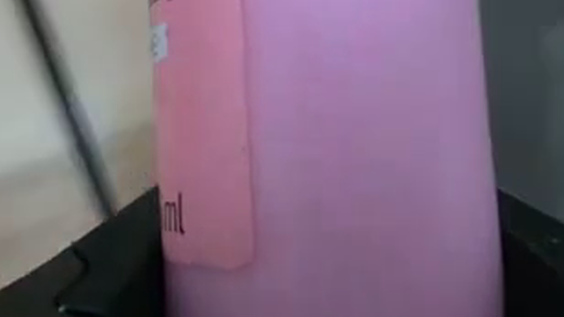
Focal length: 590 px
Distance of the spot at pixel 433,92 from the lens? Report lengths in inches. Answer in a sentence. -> Seen from the camera, the spot at pixel 433,92 lies at a depth of 2.9 in.
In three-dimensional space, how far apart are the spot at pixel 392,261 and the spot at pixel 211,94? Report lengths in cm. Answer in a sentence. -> The spot at pixel 211,94 lies at a distance from the spot at pixel 392,261 of about 2.9 cm.
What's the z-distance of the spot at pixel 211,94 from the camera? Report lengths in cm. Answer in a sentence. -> Looking through the camera, the spot at pixel 211,94 is about 7.2 cm away.
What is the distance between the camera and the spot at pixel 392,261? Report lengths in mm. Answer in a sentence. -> The distance between the lens and the spot at pixel 392,261 is 70 mm.
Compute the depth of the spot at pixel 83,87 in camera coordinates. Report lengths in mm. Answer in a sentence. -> The distance from the camera to the spot at pixel 83,87 is 185 mm.
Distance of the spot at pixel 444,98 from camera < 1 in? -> No.
